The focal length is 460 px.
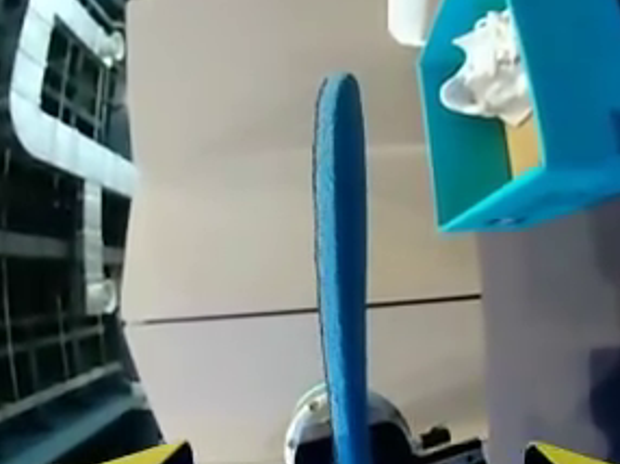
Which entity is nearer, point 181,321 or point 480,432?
point 181,321

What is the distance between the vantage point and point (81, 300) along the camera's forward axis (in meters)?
5.238

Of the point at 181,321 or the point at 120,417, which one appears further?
the point at 120,417

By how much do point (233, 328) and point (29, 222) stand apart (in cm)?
410.3

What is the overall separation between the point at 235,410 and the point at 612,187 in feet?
5.742

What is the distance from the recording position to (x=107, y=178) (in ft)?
17.558

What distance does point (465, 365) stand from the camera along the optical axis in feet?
5.565

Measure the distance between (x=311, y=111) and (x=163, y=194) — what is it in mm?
704

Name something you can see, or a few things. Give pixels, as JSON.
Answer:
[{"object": "insole", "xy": [343, 334]}]

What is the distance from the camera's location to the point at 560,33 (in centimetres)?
34.2

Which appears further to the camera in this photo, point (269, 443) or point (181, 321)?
point (269, 443)

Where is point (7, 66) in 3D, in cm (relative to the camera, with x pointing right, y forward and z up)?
(-315.9, 376.3, 179.3)

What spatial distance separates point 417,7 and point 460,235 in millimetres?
928

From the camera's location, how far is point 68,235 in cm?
512.6

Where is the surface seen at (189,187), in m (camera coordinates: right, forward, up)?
(-0.507, 1.874, 0.192)

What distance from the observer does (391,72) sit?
5.975 feet

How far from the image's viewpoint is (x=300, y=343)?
1681 millimetres

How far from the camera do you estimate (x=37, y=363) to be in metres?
4.501
